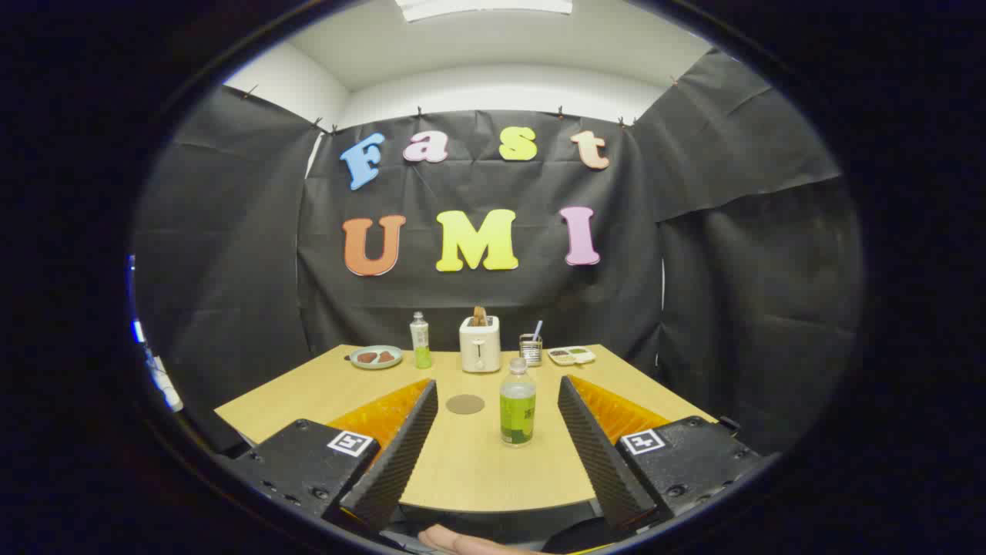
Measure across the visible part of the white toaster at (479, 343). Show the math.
True size ≈ 12.0 cm
Edge pixels: (460, 345), (499, 343)
Size in the image = √((499 - 460)² + (345 - 343)²) = 39 px
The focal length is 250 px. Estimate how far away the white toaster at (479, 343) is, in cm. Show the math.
Distance from the camera = focal length × true size / size in the image = 250 × 12.0 / 39 = 76.9 cm
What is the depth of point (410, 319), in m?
0.990
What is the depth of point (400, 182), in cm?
101.1
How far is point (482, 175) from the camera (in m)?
1.033
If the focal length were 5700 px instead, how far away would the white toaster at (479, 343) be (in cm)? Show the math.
Distance from the camera = focal length × true size / size in the image = 5700 × 12.0 / 39 = 1753.8 cm
